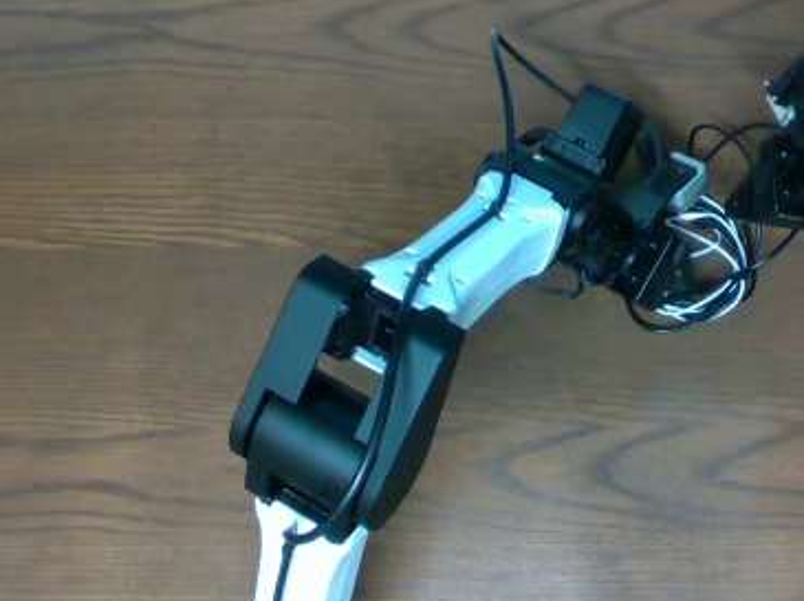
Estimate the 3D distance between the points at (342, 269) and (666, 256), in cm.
35.0
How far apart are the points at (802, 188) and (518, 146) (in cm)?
24.7
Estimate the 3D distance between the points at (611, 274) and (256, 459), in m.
0.375
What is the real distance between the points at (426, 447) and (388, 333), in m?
0.068
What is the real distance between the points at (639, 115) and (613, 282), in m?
0.145
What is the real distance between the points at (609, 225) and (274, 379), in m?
0.346
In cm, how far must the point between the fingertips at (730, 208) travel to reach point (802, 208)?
10.4
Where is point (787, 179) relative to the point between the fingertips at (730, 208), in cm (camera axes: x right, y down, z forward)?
2.5, -1.3, -10.1
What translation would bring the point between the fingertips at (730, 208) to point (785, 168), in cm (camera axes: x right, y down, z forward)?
2.4, -2.2, -10.0
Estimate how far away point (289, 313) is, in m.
0.521
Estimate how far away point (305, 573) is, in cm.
58.2
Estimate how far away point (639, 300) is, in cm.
81.4
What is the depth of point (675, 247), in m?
0.810
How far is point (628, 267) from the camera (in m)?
0.824
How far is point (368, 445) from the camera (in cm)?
51.3
